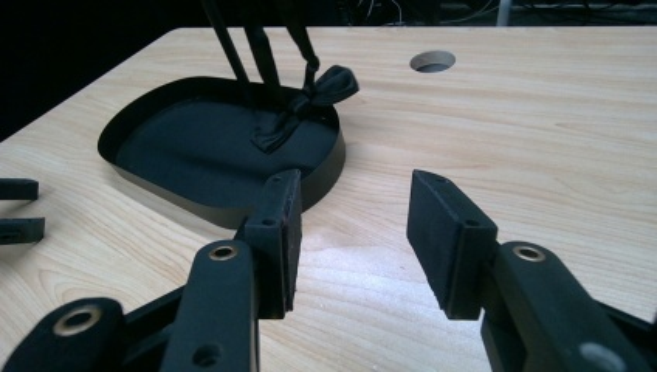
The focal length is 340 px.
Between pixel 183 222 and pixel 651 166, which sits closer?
pixel 651 166

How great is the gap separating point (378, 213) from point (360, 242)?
0.093ft

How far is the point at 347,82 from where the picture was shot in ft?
0.869

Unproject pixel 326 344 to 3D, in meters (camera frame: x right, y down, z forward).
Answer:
(-0.001, 0.094, 0.198)

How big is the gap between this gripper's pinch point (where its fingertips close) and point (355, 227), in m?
0.139

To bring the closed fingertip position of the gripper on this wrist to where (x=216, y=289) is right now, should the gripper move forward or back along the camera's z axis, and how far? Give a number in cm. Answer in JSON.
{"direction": "back", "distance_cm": 5.3}

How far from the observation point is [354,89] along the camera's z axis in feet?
0.874

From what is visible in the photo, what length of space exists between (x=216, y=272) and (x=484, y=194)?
0.225 metres

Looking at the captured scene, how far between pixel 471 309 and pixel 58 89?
3.189 feet

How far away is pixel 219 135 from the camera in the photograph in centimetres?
37.1

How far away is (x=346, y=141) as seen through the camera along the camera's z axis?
0.318 m

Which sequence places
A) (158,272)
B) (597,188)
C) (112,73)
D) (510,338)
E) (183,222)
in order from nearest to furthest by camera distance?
(510,338)
(597,188)
(158,272)
(183,222)
(112,73)

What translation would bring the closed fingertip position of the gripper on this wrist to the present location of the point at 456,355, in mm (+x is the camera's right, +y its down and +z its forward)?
(60, 84, 67)

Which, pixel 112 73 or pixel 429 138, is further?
pixel 112 73

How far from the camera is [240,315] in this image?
0.054m

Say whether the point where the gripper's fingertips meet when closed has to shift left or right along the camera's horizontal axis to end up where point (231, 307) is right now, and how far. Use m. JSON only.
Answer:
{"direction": "left", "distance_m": 0.025}

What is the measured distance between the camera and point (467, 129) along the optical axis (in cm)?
29.3

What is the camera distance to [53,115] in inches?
20.43

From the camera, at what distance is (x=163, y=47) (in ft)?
2.016

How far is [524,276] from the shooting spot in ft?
0.201

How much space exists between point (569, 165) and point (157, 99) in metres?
0.447

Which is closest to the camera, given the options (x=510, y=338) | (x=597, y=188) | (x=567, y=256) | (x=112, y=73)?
(x=510, y=338)

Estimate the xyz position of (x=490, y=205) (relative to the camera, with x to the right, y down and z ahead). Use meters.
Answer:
(0.114, 0.014, 0.236)

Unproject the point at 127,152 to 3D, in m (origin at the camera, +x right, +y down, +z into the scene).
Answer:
(-0.234, -0.039, 0.392)

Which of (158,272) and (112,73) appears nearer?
(158,272)

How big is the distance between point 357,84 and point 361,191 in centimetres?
8.6

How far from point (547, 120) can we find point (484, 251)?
266 mm
